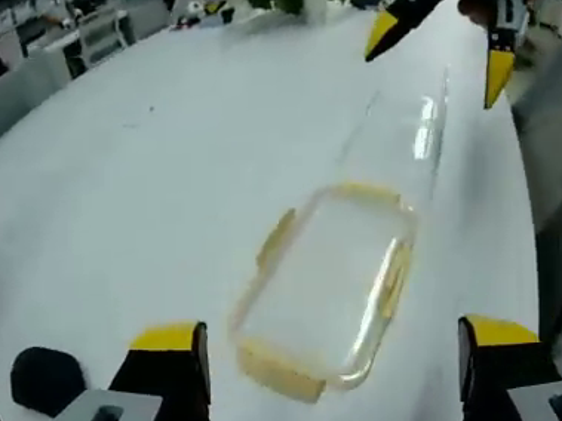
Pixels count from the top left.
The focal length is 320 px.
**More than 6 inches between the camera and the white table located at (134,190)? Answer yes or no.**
Yes.

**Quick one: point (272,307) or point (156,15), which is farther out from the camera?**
Point (156,15).

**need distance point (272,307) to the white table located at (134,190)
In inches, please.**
9.5 inches.

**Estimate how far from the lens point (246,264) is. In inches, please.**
10.8 inches.

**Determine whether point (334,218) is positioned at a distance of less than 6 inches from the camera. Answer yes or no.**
No.

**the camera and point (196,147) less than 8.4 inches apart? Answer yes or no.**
No.

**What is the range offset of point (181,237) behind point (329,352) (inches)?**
3.8 inches.

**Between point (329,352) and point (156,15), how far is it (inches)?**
103.6 inches.

